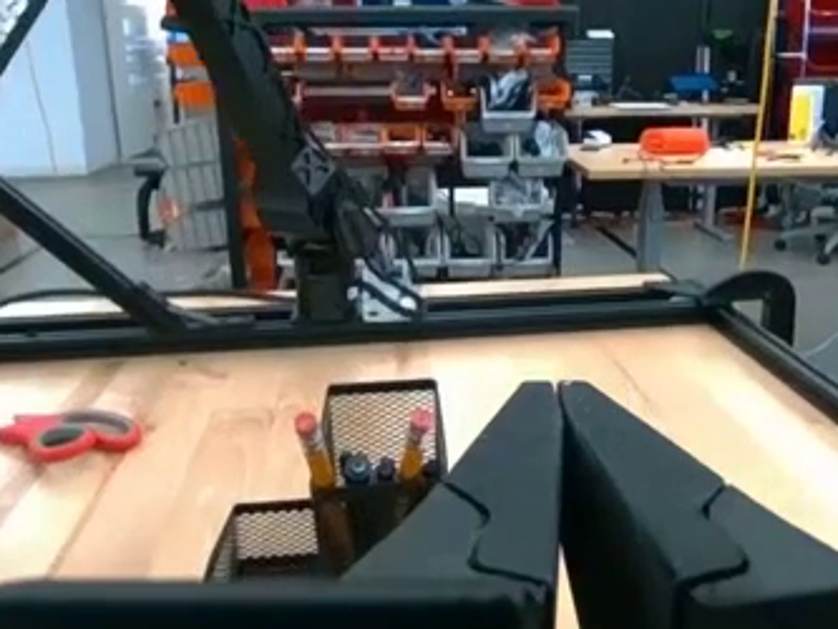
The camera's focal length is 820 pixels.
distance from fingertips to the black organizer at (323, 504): 8.6 inches
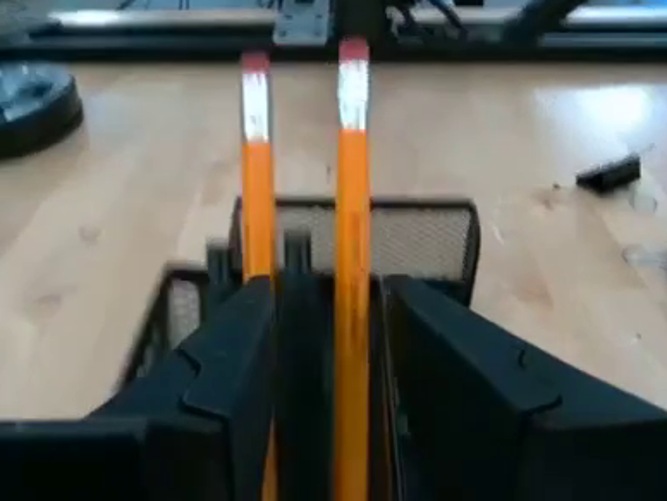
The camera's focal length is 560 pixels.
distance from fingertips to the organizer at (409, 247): 5.6 inches
